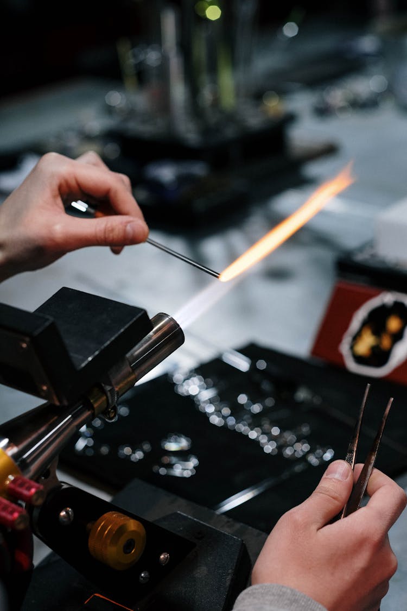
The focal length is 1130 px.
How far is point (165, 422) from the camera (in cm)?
114.2
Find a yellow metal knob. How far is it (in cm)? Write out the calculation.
Location: (116, 540)
Endpoints: (93, 523), (139, 556)
Size in the image = √((139 - 93)² + (556 - 523)²) = 57 px
Physical size ≈ 3.9 cm
Distance = focal length · physical size / size in the image = 1130 · 3.9 / 57 = 77.3 cm
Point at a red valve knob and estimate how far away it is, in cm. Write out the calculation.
Location: (25, 490)
Endpoints: (8, 482), (43, 498)
Size in the image = √((43 - 8)² + (498 - 482)²) = 38 px
Physical size ≈ 2.4 cm
Distance = focal length · physical size / size in the image = 1130 · 2.4 / 38 = 71.4 cm
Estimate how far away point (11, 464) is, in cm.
71.5
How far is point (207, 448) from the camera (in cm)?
109.0
